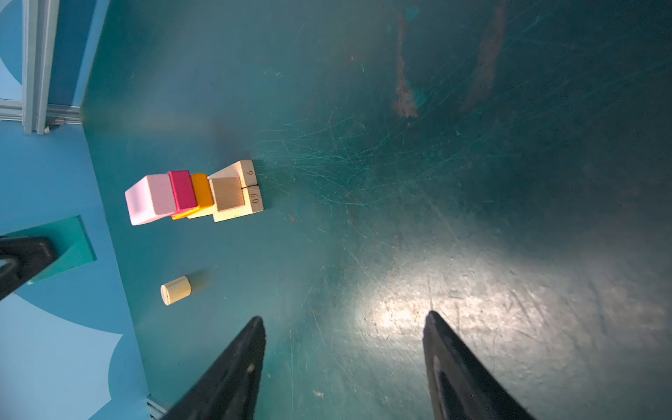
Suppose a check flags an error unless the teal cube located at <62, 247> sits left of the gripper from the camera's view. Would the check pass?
Yes.

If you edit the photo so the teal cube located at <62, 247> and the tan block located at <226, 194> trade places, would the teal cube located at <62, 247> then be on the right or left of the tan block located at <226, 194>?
Right.

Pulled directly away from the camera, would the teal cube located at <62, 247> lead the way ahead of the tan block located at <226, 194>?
No.

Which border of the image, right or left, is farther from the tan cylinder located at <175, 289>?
Right.

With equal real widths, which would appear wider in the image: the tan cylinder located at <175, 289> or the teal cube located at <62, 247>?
The teal cube.

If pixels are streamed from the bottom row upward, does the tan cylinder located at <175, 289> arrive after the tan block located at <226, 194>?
No.

